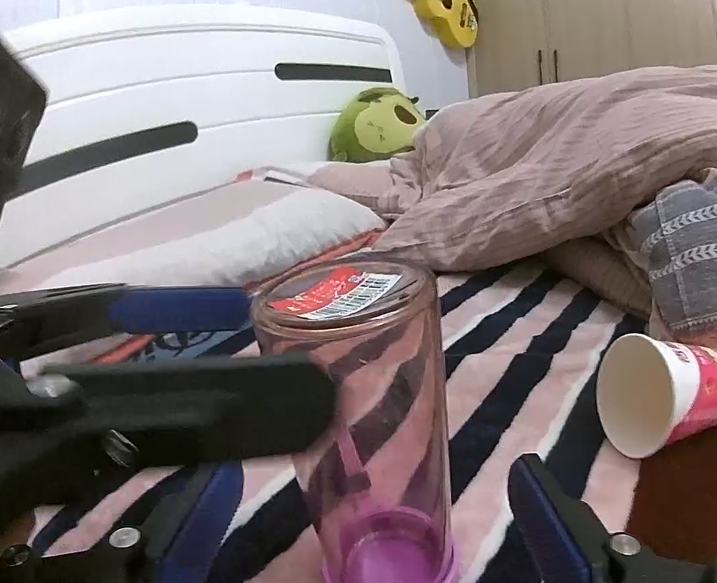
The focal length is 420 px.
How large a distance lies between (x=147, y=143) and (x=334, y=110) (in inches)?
23.20

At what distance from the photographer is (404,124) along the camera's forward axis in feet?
3.911

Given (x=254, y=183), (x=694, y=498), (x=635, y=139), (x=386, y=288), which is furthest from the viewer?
(x=254, y=183)

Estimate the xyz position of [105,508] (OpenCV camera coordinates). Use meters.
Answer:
(-0.186, 0.149, 0.230)

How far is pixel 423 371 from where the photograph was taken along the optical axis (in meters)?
0.118

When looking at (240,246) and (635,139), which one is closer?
(635,139)

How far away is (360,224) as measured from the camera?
704 mm

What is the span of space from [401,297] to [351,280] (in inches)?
0.95

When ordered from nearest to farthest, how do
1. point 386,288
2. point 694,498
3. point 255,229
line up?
point 386,288
point 694,498
point 255,229

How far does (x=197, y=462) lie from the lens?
0.206 ft

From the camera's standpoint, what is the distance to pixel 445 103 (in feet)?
6.179

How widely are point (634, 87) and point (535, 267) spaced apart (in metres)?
0.321

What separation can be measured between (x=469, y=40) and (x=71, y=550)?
7.449ft

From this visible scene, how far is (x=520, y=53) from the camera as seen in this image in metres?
1.734

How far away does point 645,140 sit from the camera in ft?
1.211

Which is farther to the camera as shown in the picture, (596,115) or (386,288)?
(596,115)

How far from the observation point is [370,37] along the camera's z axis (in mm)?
1284

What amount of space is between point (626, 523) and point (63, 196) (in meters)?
0.950

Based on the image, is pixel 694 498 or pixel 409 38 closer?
pixel 694 498

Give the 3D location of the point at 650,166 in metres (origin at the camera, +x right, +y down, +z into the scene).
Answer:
(0.320, -0.152, 0.366)

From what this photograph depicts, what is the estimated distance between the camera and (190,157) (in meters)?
0.875

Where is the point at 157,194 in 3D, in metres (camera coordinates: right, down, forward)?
(-0.441, -0.225, 0.830)

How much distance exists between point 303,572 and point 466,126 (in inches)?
29.08
